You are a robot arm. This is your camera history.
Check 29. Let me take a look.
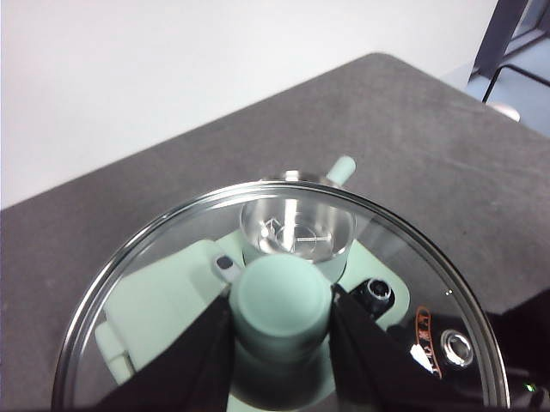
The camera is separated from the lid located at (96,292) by 15.5 cm.
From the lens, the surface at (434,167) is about 77.9 cm away.
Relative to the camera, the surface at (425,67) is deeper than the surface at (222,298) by 120.6 cm.
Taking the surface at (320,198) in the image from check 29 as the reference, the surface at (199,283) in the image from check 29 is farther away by 25.6 cm.
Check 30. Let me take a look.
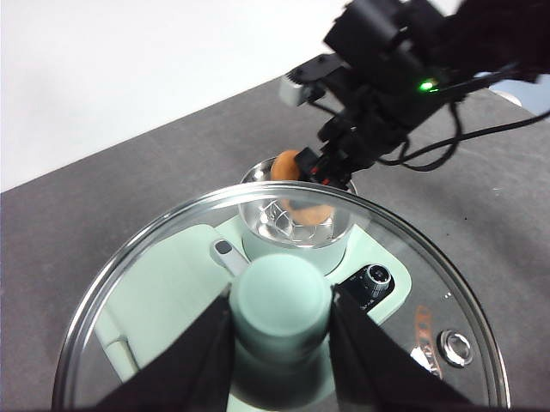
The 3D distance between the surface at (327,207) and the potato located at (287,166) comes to 29.7 cm.
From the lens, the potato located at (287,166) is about 47.9 cm away.
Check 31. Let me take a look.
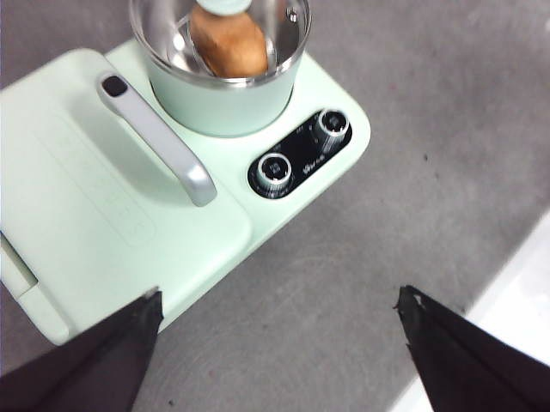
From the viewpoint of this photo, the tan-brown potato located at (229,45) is 33.9 cm away.
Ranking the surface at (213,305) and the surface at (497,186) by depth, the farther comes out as the surface at (497,186).
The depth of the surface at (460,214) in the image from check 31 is 47.5 cm.
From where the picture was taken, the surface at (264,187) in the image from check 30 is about 18.7 cm away.
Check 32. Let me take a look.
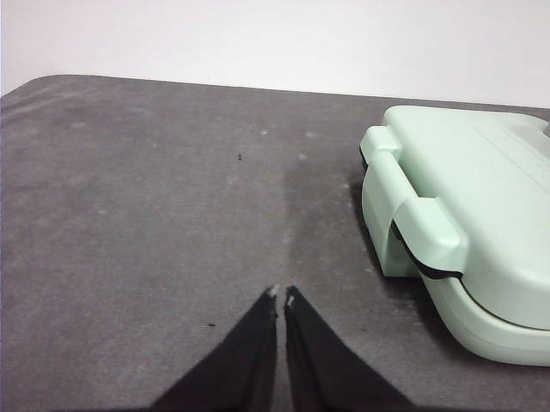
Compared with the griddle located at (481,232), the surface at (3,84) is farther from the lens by 44.5 cm.
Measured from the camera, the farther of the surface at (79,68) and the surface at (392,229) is the surface at (79,68).
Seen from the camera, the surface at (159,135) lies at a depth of 48.7 cm.
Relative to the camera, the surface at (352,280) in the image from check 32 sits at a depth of 29.9 cm.
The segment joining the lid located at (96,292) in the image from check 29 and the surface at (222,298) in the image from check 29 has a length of 7.3 cm.
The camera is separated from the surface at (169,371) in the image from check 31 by 37.9 cm.
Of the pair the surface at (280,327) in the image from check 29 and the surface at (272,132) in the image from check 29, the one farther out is the surface at (272,132) in the image from check 29.
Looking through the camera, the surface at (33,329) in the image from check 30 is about 52.3 cm away.
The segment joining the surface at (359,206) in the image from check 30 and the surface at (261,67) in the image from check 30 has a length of 76.9 cm.
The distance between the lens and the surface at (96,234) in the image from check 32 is 31.9 cm.
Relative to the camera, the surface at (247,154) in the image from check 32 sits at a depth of 46.4 cm.
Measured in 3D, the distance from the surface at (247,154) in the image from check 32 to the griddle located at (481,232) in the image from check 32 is 30.0 cm.
